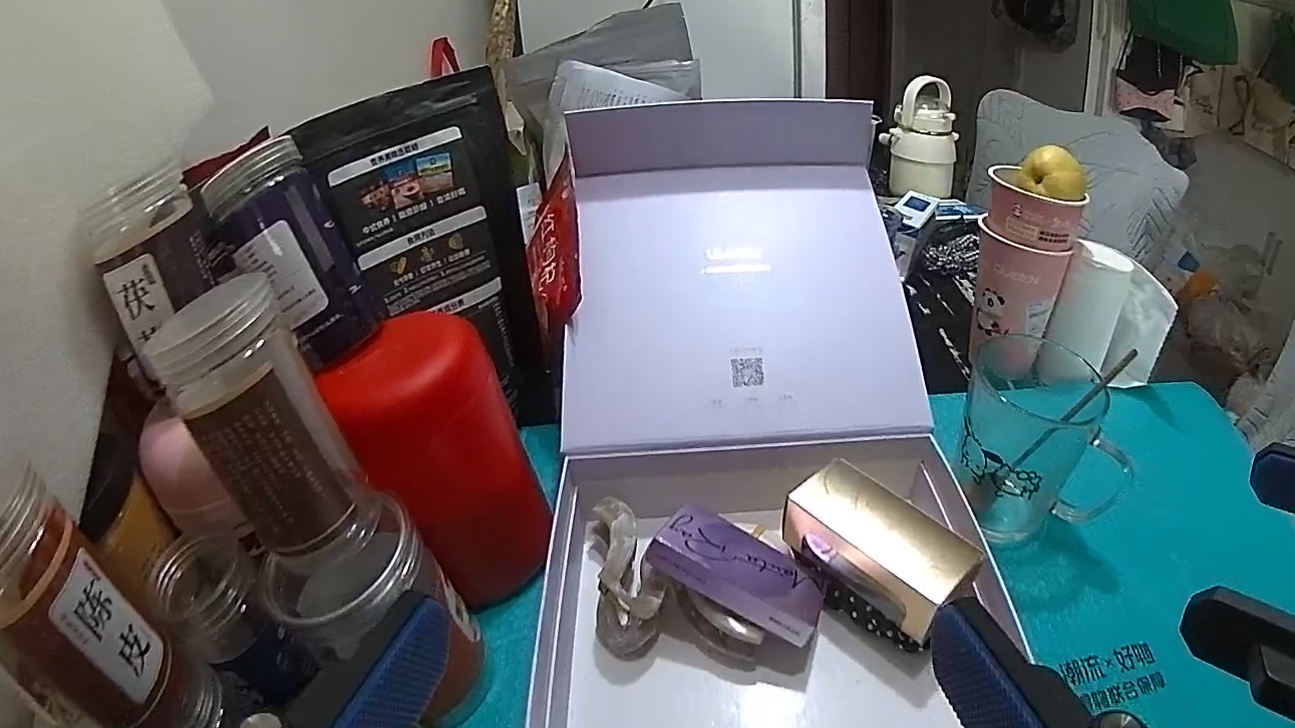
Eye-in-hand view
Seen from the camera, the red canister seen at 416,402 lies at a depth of 10.3 inches.
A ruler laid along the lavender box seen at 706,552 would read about 3.5 inches.
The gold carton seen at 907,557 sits 11.0 inches from the camera.
